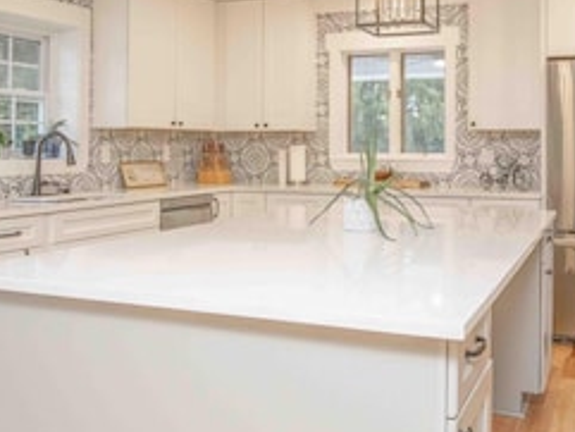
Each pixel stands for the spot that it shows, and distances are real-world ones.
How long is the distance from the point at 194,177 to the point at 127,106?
138cm

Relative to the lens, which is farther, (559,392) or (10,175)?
(10,175)

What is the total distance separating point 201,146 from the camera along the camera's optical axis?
6.07m

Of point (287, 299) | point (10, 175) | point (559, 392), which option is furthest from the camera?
point (10, 175)

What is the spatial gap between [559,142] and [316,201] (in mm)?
1669

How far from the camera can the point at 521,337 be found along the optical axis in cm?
332

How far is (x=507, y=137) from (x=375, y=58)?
117 cm

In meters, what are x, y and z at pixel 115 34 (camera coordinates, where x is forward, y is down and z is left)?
(4.74, -1.15, 1.07)

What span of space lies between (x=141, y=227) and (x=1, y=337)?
2.58m

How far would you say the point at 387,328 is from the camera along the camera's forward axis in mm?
1433

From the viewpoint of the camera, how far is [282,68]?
5524 mm

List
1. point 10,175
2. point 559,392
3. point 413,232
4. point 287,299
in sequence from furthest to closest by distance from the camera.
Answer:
point 10,175, point 559,392, point 413,232, point 287,299

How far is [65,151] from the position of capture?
4.74 meters

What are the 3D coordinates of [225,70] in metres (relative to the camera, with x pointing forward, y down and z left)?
(5.70, -1.12, 0.46)

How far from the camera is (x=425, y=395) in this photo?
1.50 m

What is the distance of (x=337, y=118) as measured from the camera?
5.73m

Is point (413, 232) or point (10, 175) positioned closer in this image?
point (413, 232)

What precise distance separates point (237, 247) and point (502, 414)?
1.65m

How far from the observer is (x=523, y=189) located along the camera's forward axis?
5.13m

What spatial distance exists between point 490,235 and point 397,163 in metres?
2.94

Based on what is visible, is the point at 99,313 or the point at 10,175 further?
the point at 10,175

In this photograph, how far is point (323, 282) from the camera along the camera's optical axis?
1.77 m

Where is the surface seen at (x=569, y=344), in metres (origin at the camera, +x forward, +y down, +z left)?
(4.55, 0.77, -1.71)
